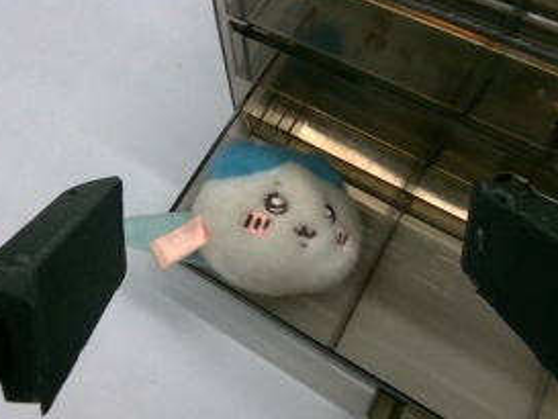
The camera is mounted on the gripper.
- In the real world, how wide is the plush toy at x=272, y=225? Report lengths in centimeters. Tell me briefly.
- That'd be about 6.0 cm.
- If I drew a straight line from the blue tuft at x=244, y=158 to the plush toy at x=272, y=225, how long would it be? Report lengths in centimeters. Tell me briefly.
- Approximately 2.7 cm.
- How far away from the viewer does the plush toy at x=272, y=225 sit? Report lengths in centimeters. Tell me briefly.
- It's roughly 14.2 cm from the lens.
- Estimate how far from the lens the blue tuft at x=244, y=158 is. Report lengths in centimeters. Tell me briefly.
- Its depth is about 15.5 cm.
